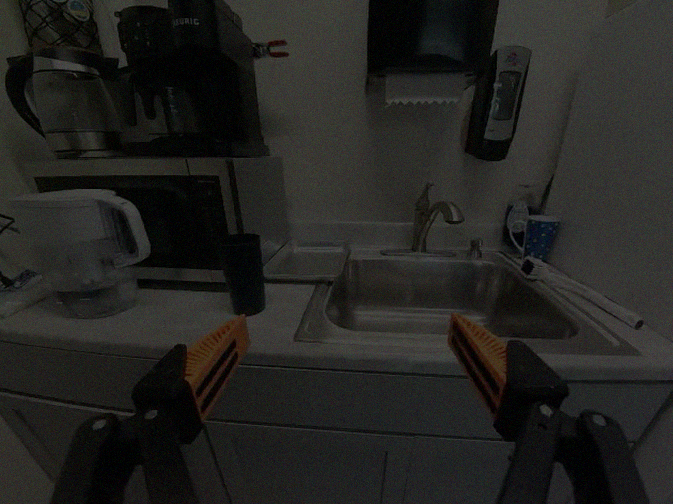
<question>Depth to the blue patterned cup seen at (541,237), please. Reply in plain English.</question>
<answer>Roughly 77.0 cm.</answer>
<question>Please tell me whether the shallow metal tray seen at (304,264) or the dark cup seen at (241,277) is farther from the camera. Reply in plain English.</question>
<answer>The shallow metal tray lies farther out.</answer>
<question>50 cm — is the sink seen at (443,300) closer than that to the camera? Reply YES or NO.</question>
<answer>NO.</answer>
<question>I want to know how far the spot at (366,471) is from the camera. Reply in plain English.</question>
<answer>It's 52.4 cm away.</answer>
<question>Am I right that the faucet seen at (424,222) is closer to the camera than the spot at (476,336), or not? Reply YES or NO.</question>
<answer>NO.</answer>
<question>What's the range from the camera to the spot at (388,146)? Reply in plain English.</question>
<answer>The depth is 90.1 cm.</answer>
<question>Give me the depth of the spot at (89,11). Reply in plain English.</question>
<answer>Approximately 70.1 cm.</answer>
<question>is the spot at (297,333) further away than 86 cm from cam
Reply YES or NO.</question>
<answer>NO.</answer>
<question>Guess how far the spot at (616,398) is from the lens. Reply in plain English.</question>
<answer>41.2 cm or so.</answer>
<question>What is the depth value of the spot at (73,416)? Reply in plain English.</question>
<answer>Roughly 55.1 cm from the viewpoint.</answer>
